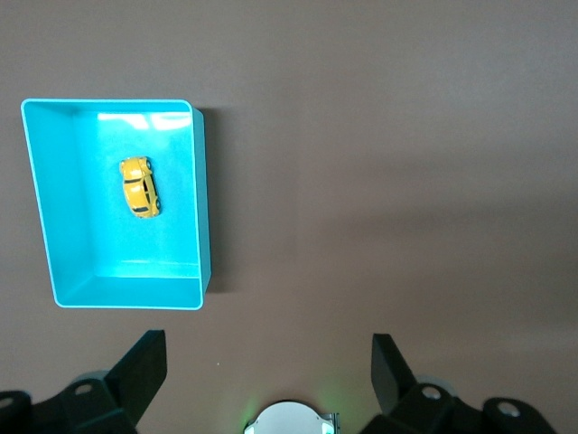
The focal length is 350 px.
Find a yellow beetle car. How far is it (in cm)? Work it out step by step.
Pixel: (139, 187)
Endpoints: (132, 157), (146, 217)
Apparent span = sqrt((146 - 132)^2 + (217 - 157)^2) = 62 px
True span ≈ 10.3 cm
Depth = focal length * true span / apparent span = 350 * 10.3 / 62 = 58.1 cm
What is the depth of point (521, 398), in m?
0.721
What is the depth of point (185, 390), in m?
0.716
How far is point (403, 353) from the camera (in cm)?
69.5
